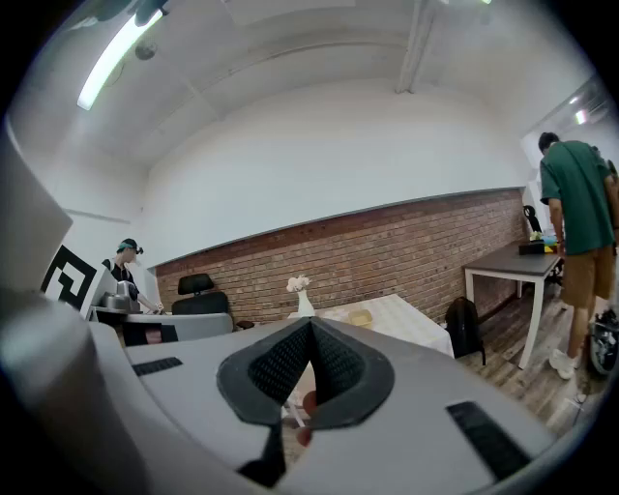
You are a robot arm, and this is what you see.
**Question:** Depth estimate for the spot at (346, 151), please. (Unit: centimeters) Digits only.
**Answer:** 110.8

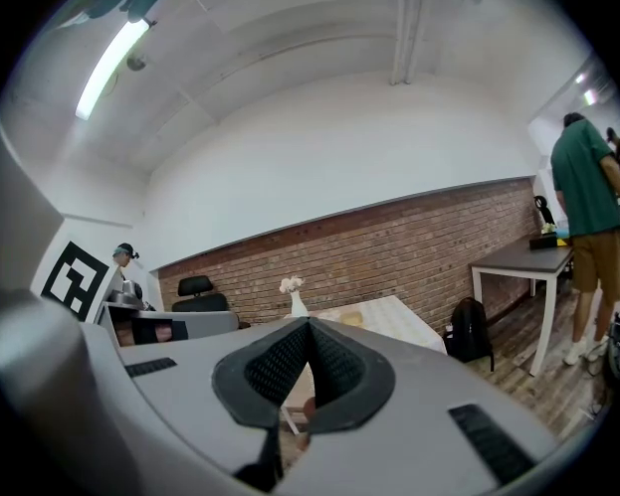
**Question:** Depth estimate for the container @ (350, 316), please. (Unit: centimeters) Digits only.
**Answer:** 76.6

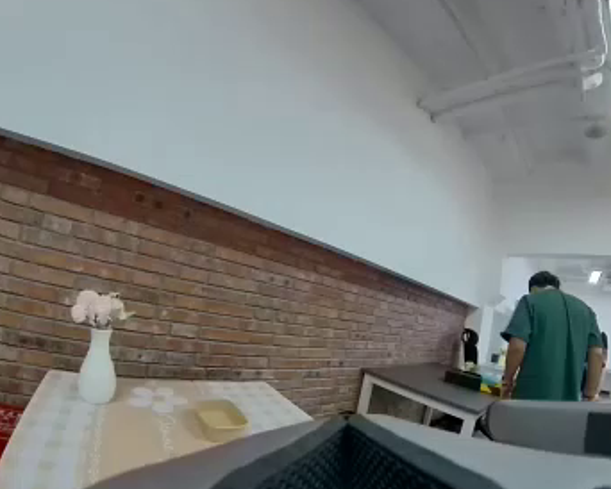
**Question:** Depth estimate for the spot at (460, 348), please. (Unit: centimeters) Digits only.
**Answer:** 269.3

